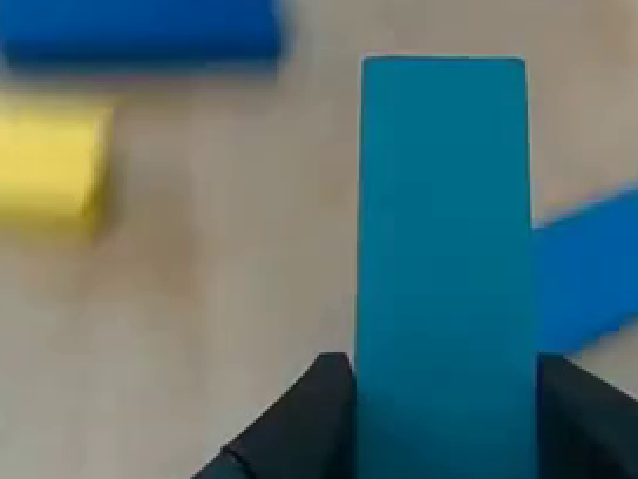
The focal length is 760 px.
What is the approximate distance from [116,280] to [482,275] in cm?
9.7

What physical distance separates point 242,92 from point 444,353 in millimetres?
122

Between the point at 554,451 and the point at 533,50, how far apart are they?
0.163 meters

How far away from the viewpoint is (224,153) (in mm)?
190

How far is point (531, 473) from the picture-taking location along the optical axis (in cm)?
9.0

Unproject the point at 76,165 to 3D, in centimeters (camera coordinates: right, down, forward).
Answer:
(-5.2, -1.6, 16.7)

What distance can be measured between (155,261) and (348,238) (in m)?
0.045

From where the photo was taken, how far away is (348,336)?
0.561 ft

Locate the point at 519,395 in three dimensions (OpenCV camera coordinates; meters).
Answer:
(0.025, 0.020, 0.093)

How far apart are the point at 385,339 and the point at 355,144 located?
107 mm

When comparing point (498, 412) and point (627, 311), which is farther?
point (627, 311)

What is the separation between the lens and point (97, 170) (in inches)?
6.61

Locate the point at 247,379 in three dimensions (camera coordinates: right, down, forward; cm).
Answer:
(-1.5, 3.0, 16.3)

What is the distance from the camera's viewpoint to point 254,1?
0.197 metres

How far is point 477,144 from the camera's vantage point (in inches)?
4.11

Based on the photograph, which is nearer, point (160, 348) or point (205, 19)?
point (160, 348)

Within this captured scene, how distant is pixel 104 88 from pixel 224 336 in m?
0.073

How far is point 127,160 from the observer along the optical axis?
0.608ft

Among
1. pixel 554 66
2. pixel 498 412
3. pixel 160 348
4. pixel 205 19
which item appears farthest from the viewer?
pixel 554 66

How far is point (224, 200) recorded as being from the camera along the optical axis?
0.603 feet

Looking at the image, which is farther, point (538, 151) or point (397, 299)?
point (538, 151)

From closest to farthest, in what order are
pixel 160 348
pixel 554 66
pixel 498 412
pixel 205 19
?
pixel 498 412 < pixel 160 348 < pixel 205 19 < pixel 554 66

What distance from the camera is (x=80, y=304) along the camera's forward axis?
0.166 m
